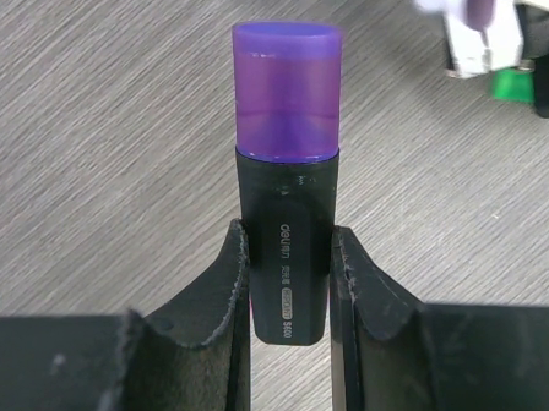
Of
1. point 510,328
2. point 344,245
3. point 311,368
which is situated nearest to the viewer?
point 510,328

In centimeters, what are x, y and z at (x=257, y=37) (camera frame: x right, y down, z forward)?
(-0.4, -3.8, 10.6)

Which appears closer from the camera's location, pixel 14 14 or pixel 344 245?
pixel 344 245

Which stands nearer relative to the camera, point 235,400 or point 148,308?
point 235,400

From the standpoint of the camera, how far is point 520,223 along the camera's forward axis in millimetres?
279

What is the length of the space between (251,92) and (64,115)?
21.6 centimetres

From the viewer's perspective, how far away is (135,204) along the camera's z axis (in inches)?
11.60

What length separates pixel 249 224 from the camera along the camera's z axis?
0.443 ft

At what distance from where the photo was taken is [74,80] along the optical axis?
28.9 cm

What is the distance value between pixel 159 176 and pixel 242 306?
209 millimetres

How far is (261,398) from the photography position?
302mm

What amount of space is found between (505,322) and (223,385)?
48 millimetres

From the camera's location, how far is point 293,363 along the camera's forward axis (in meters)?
0.30

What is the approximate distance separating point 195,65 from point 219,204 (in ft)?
0.28

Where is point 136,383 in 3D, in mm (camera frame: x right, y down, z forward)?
(-12, 16, 44)

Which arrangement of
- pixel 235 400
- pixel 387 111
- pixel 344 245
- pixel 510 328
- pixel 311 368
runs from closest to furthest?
1. pixel 510 328
2. pixel 235 400
3. pixel 344 245
4. pixel 387 111
5. pixel 311 368

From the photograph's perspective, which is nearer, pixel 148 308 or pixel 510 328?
pixel 510 328

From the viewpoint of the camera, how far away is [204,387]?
2.29 inches

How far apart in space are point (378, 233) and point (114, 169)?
0.531 feet

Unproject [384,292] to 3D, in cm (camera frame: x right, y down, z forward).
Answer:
(2.1, 1.7, 9.1)

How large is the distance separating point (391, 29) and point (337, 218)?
0.12 metres

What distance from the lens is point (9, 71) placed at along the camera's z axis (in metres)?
0.29

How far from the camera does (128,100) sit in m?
0.29
